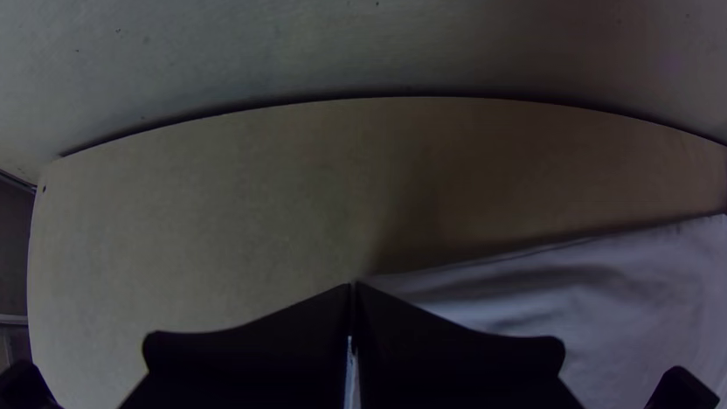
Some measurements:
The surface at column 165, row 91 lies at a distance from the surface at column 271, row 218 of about 118 mm.
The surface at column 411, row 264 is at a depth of 138 mm.
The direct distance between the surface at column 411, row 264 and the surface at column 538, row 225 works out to 75 mm.
